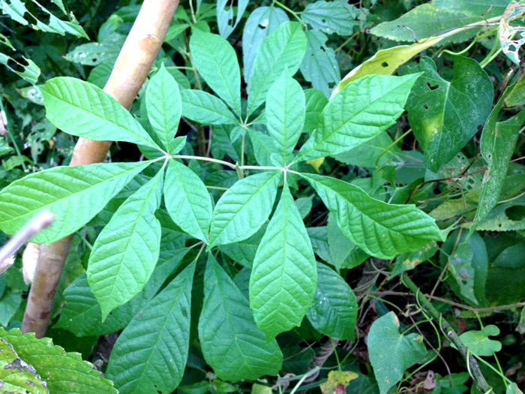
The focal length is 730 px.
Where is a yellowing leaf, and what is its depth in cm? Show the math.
Location: (337, 381)
Opposite edges: (321, 391), (355, 372)
Size in pixels = √((355 - 321)² + (391 - 372)²) = 39 px
Actual size ≈ 4.0 cm
Distance from the camera = focal length · actual size / size in pixels = 730 · 4.0 / 39 = 74.9 cm
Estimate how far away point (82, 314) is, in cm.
67.7
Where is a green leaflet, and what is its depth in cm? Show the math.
Location: (283, 271)
Opposite edges: (274, 337), (287, 184)
Size in pixels = √((287 - 274)² + (337 - 184)²) = 154 px
Actual size ≈ 12.0 cm
Distance from the camera = focal length · actual size / size in pixels = 730 · 12.0 / 154 = 56.9 cm
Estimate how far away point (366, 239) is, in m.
0.567
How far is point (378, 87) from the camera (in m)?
0.561
